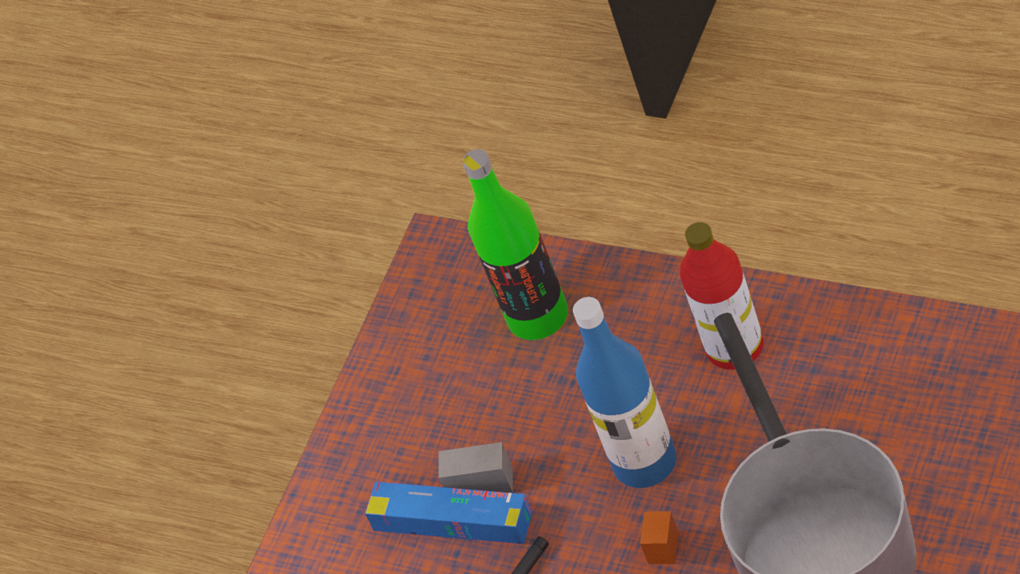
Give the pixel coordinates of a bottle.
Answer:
(621, 402)

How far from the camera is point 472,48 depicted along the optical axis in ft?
17.609

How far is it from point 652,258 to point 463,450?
35.5 cm

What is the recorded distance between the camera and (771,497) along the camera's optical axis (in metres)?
3.600

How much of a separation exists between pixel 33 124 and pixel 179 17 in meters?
0.314

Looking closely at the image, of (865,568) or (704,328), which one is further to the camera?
(704,328)

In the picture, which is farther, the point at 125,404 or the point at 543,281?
the point at 125,404

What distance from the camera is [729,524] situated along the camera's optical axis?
3.524 metres

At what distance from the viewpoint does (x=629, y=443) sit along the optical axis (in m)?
3.609

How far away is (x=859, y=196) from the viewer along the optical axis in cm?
499.0

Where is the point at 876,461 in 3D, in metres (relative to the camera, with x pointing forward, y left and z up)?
(3.524, -0.400, -0.191)

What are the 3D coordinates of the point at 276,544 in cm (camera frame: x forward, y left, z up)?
(375.8, 27.1, -30.0)

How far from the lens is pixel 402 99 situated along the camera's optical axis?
5.338 m

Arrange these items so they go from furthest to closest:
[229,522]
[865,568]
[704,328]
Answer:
1. [229,522]
2. [704,328]
3. [865,568]

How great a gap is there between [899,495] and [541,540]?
1.366 ft

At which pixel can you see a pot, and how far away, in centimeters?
(811,495), 361.6 centimeters

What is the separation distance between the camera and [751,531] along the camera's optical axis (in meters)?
3.599

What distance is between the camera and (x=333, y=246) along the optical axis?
5.186 m

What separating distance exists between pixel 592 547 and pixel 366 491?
11.56 inches
